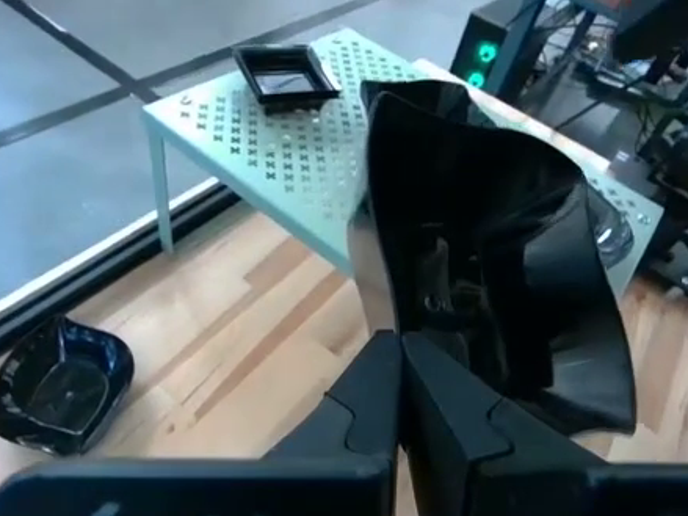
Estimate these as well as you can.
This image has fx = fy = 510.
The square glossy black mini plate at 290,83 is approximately 64 mm in width.
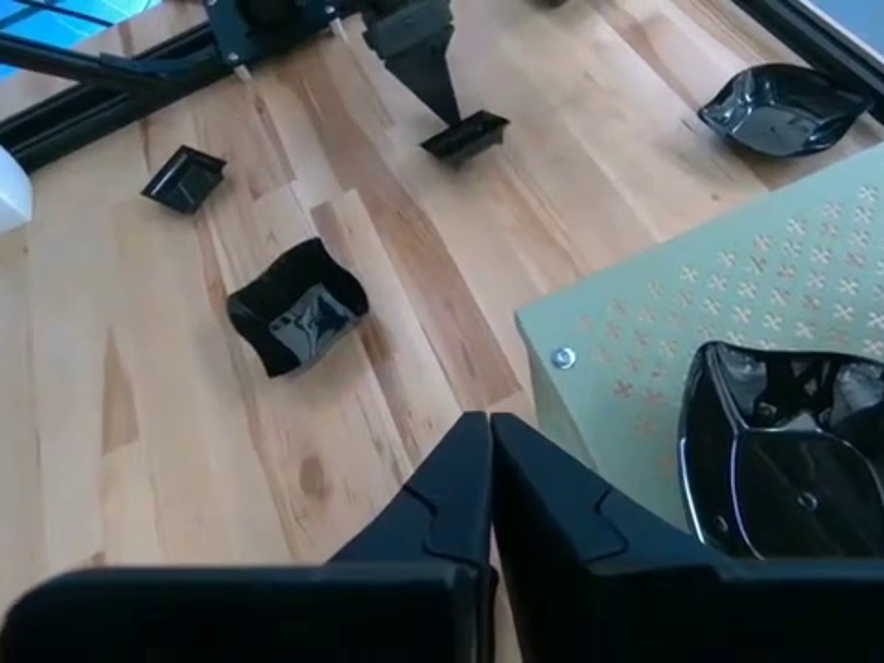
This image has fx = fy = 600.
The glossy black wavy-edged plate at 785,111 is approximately 84 mm in width.
